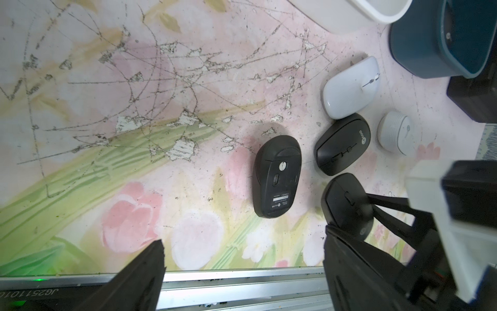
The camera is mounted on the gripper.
the logo-up black mouse at pixel (343, 144) left or right of hand:
right
sensor-to-logo-up black mouse at pixel (343, 144) distance:
23.3 cm
